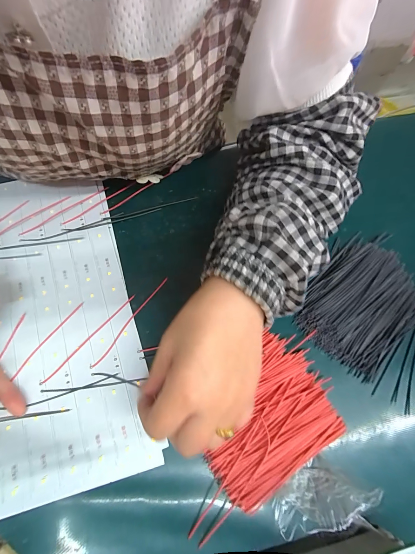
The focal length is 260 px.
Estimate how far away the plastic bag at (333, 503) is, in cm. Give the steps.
Opposite edges: (285, 540), (348, 477)
Actual size ≈ 7.0 cm
Apparent size = √((348 - 285)² + (540 - 477)²) = 89 px
Depth = focal length × actual size / apparent size = 260 × 7.0 / 89 = 20.4 cm
